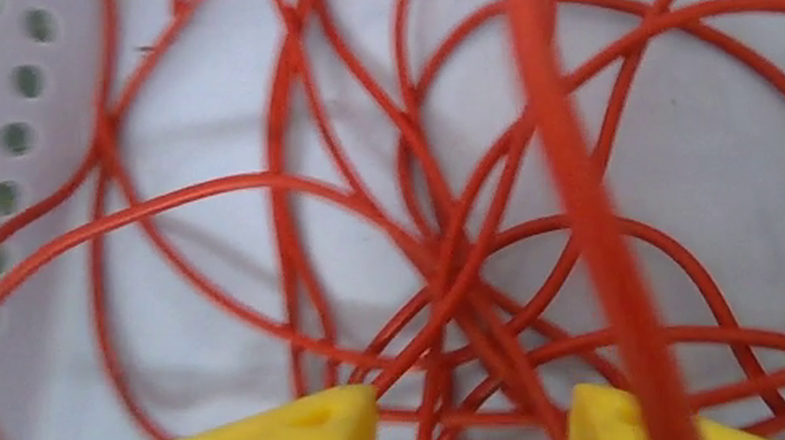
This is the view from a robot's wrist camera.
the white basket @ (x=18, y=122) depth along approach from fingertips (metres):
0.074
